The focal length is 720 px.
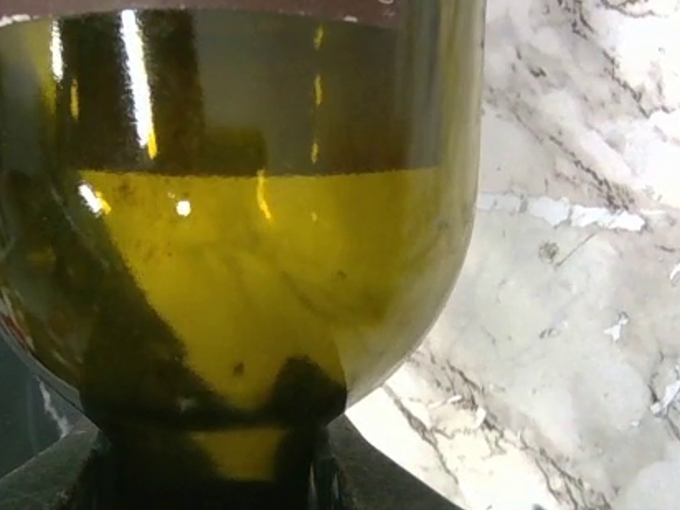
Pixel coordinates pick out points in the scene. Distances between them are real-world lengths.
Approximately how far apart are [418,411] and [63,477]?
0.575 feet

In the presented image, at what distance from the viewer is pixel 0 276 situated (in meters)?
0.082

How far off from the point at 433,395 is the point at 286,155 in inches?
7.27

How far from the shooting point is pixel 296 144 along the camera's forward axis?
0.076 metres

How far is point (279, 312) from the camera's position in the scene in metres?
0.079

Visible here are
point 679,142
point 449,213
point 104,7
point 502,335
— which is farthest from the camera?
point 502,335

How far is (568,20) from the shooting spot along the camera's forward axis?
22.8cm

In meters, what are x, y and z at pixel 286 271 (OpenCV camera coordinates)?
(-0.006, 0.002, 0.078)

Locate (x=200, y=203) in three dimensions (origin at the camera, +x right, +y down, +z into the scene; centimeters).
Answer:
(-1.5, -0.5, 7.4)

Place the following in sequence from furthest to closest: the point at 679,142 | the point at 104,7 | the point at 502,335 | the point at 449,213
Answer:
1. the point at 502,335
2. the point at 679,142
3. the point at 449,213
4. the point at 104,7

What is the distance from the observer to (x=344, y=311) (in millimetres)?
82

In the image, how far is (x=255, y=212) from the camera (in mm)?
75

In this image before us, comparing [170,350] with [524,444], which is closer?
[170,350]

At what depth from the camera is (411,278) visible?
87 mm

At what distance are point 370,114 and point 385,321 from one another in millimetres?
24

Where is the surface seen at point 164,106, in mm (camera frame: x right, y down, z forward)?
(-18, -15, 72)

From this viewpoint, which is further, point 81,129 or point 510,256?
point 510,256

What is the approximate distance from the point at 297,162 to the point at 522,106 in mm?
172

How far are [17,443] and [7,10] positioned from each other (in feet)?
0.974

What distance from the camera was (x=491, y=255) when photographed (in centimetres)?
23.8

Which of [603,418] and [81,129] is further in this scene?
[603,418]

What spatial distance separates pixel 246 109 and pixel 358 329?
0.029m

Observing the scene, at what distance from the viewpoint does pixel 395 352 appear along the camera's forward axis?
3.65 inches
